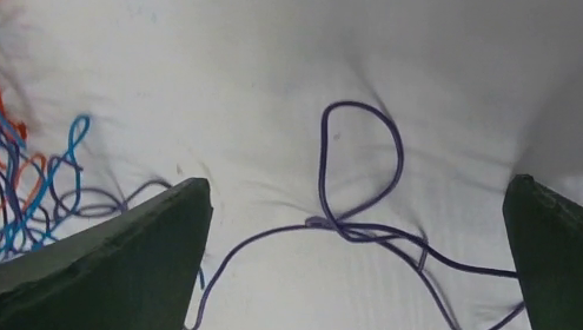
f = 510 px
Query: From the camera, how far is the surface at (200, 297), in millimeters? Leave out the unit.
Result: 286
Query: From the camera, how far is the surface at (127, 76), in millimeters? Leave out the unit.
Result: 210
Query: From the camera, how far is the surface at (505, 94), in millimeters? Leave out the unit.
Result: 132
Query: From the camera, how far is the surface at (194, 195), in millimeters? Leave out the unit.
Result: 139
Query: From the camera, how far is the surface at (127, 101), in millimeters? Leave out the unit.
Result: 220
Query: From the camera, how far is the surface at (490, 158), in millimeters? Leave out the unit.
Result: 147
